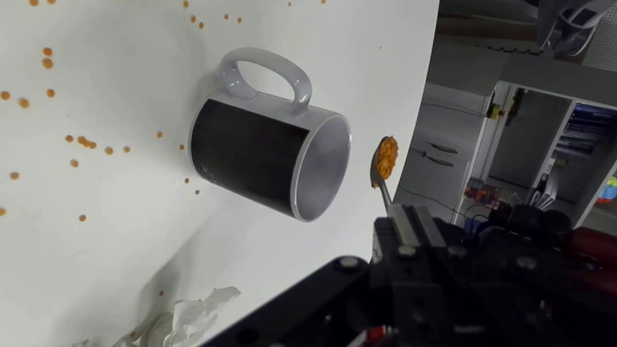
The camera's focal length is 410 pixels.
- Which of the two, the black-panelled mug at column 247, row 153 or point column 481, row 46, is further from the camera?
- Point column 481, row 46
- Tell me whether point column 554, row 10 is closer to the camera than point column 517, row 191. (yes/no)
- Yes
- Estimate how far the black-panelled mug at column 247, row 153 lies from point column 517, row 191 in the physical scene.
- 285.1 cm
